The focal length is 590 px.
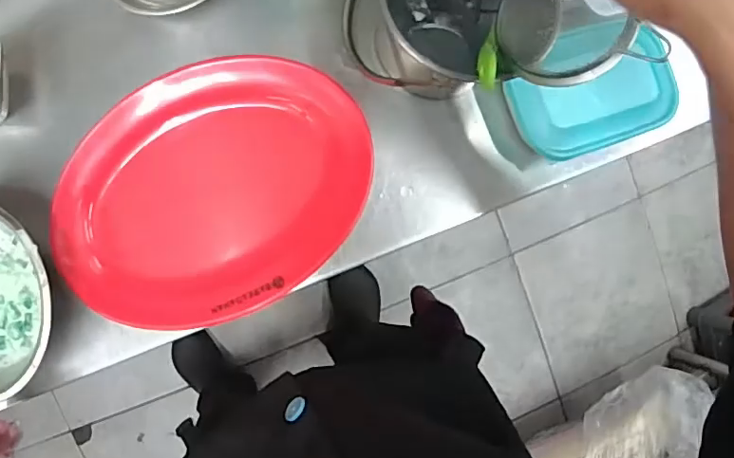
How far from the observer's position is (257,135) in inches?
18.88

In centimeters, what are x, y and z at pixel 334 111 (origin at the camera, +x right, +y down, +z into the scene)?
(-2.7, -10.0, 48.7)

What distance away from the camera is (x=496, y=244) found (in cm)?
139.1

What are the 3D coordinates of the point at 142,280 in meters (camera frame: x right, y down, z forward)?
(-0.192, 0.043, 0.474)

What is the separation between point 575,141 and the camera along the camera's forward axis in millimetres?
489

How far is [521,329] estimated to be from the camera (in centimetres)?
140.5

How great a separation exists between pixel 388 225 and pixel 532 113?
6.30 inches

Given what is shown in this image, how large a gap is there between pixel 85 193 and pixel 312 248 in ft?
0.670

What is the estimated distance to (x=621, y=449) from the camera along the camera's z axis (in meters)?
1.063

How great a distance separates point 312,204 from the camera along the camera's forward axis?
0.488 m

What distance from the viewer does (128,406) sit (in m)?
1.332

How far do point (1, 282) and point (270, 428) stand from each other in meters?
0.282

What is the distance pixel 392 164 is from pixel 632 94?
23.6 centimetres

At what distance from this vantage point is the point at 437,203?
51.7cm

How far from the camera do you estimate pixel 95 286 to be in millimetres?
469

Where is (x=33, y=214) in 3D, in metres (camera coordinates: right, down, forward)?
(-0.304, -0.017, 0.473)
